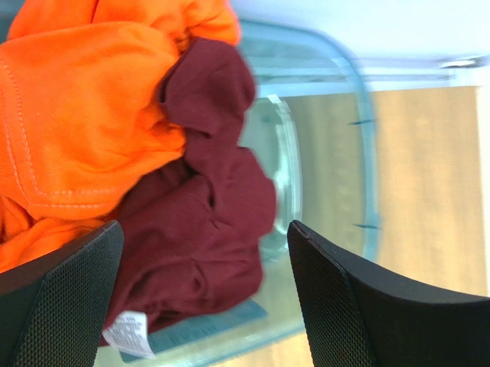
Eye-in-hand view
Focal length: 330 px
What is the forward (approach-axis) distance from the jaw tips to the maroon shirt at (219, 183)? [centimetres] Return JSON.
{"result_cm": 8.3}
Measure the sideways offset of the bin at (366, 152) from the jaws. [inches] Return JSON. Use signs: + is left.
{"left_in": -5.7}
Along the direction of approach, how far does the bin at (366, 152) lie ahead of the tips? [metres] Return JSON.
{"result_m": 0.143}
